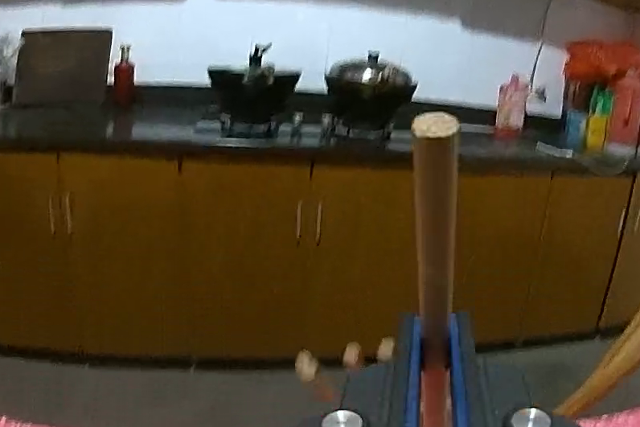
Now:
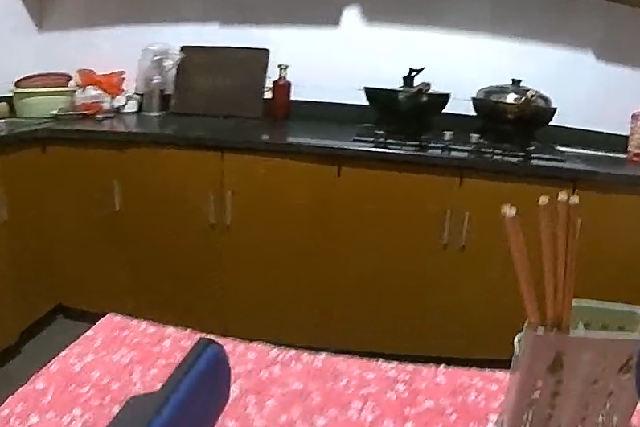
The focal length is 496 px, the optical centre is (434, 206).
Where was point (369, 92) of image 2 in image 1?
[213, 75]
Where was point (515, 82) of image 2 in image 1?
[372, 57]
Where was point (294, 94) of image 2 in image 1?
[140, 78]
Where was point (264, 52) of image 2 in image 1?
[107, 34]
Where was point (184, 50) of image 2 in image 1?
[25, 35]
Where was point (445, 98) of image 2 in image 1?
[295, 77]
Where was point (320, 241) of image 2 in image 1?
[165, 245]
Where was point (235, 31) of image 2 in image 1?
[80, 11]
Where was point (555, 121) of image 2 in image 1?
[417, 97]
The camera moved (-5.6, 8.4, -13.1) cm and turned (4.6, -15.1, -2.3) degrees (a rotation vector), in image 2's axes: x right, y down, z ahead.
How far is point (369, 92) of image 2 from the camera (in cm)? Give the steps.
Match in image 1: (213, 75)
Lens distortion: too large to triangulate
Estimated depth: about 167.0 cm
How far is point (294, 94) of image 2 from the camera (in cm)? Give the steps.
Match in image 1: (140, 78)
Lens distortion: too large to triangulate
Estimated depth: about 194.4 cm
